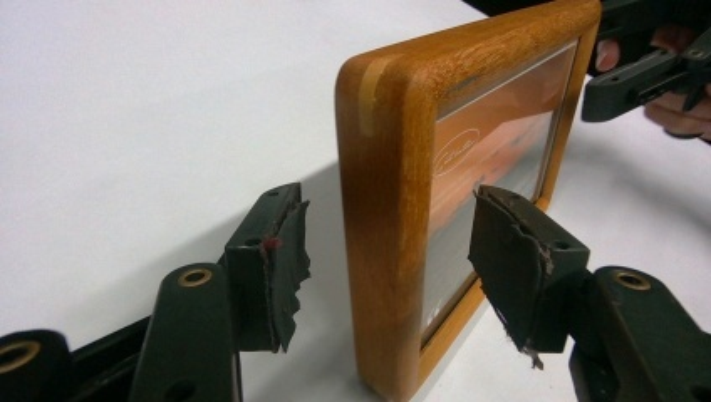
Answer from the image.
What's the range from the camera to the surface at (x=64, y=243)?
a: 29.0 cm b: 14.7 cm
b
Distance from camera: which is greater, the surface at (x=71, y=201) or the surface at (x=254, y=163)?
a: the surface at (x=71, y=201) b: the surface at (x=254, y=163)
b
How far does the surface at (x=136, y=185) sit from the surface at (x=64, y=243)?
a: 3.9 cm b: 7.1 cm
a
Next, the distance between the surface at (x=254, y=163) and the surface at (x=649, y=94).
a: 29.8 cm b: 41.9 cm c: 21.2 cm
c
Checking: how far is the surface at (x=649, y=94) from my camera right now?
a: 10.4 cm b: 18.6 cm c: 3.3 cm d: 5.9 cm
b
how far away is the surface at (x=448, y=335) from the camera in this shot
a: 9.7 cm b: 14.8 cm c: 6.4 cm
b
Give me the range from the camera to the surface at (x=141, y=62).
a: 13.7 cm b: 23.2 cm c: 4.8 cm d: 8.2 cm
b
